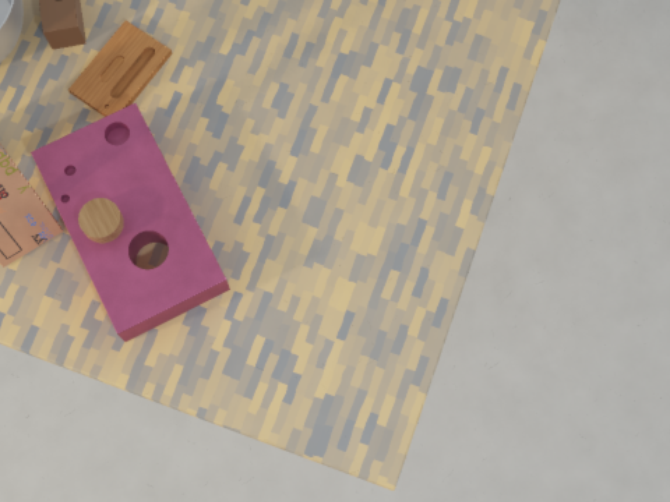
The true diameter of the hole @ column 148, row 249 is 4.0 centimeters.
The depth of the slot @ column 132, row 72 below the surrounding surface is 0.8 centimeters.
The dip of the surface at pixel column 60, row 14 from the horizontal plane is 0°.
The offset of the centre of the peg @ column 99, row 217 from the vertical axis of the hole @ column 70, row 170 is 6.6 centimeters.
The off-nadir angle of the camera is 16°.
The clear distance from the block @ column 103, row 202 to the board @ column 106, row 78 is 0.8 centimeters.
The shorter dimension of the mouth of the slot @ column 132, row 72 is 1.3 centimeters.
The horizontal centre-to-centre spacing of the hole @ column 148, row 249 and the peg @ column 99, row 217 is 5.3 centimeters.
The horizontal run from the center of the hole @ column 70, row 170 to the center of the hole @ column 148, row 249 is 11.6 centimeters.
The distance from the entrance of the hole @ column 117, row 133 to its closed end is 1.5 centimeters.
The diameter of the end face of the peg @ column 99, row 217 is 4.0 centimeters.
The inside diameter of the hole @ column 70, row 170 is 1.1 centimeters.
